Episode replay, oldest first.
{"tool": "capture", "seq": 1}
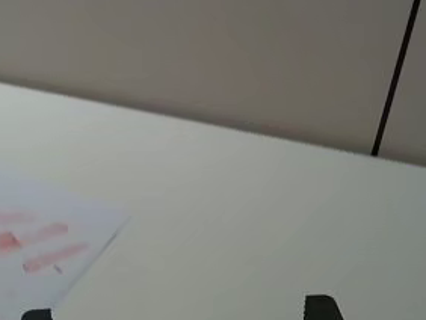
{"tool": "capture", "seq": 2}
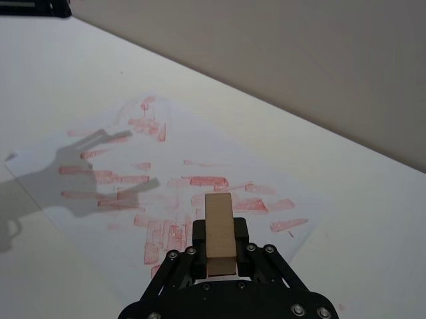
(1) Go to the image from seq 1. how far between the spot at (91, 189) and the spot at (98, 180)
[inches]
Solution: 0.4 inches
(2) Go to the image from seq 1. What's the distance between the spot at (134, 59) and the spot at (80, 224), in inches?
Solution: 6.9 inches
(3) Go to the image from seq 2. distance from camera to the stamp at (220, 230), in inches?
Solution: 6.2 inches
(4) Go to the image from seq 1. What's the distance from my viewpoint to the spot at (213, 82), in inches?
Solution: 19.9 inches
